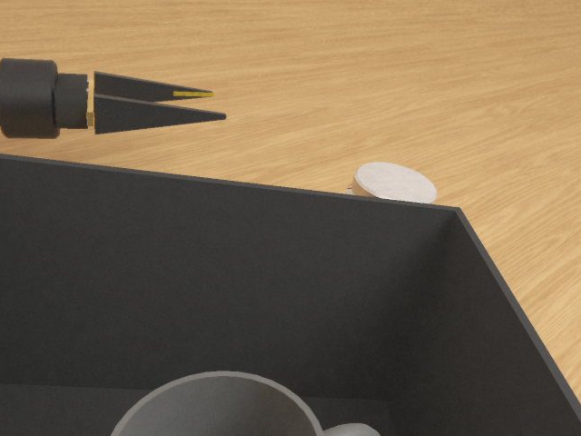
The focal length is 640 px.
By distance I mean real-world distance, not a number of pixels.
Pixel (103, 24) lies at a distance from pixel (242, 184) of about 87.5 centimeters.
Pixel (310, 400) lies at a distance from pixel (29, 322) of about 19.7 centimeters.
Pixel (163, 342) lies at a distance from pixel (285, 232) of about 11.5 centimeters.
Judging by eye, pixel (163, 342) is 42.3 centimeters from the camera.
